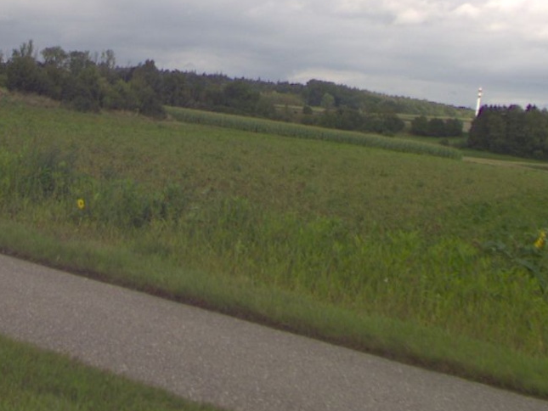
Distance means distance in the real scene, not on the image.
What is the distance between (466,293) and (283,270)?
186 cm

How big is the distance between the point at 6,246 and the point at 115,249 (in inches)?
47.3

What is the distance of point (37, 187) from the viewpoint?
12.0 m

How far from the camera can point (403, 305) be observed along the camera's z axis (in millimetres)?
8894

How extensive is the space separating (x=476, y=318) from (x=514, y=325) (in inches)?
13.4

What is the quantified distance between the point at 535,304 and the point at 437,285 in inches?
53.8

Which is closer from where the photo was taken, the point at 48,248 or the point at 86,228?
the point at 48,248

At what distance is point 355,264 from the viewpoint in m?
10.0

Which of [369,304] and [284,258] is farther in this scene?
[284,258]

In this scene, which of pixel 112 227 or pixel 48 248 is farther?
pixel 112 227

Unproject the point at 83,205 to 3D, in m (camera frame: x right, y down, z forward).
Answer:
(-2.45, 0.01, 10.67)

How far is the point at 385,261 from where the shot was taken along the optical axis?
10.0 meters

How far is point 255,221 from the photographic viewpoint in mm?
10778

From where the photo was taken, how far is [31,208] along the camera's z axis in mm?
10506

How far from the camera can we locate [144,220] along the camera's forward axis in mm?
11890

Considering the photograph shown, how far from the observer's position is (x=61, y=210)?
10.8 meters

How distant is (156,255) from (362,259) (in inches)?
90.2

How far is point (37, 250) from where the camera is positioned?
879 centimetres

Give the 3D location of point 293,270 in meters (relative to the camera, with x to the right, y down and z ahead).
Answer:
(0.18, 0.69, 9.82)

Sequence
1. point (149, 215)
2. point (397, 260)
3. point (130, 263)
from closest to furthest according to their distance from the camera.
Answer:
1. point (130, 263)
2. point (397, 260)
3. point (149, 215)

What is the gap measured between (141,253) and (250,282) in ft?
4.43

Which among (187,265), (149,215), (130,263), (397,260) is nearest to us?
(130,263)

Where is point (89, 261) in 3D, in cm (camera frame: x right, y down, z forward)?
(-190, 57, 860)
